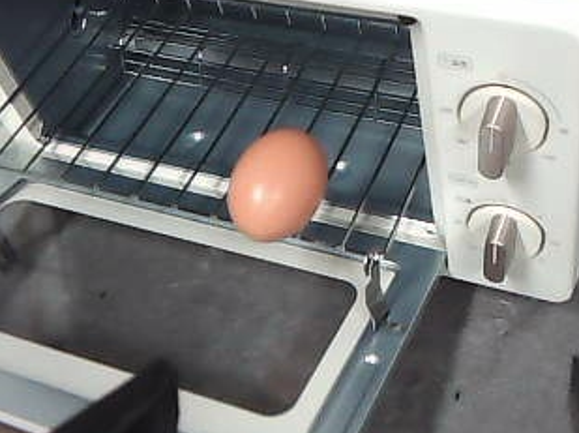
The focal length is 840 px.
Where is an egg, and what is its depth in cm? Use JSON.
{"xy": [280, 173], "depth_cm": 39.8}
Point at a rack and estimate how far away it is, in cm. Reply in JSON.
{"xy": [152, 85], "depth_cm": 58.6}
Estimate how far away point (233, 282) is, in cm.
49.1
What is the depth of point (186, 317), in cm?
48.0
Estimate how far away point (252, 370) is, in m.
0.452
